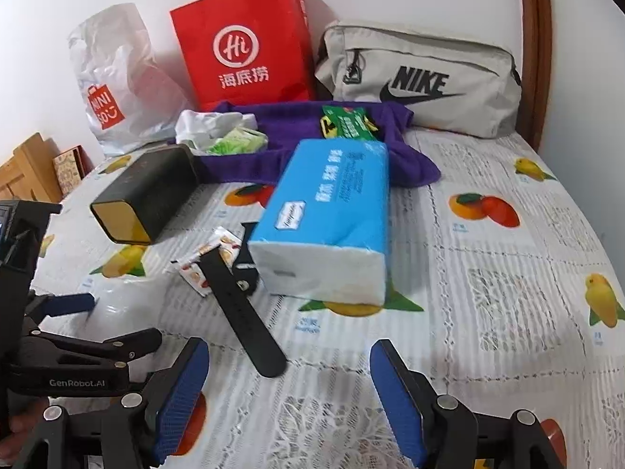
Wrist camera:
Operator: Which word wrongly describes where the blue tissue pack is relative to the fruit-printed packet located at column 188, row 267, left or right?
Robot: left
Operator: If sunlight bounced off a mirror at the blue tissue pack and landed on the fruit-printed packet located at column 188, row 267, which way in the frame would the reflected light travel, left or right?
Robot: left
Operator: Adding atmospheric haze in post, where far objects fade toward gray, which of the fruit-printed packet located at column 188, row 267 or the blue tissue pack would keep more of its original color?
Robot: the blue tissue pack
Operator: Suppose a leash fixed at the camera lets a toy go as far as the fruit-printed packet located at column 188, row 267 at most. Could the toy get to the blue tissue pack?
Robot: yes
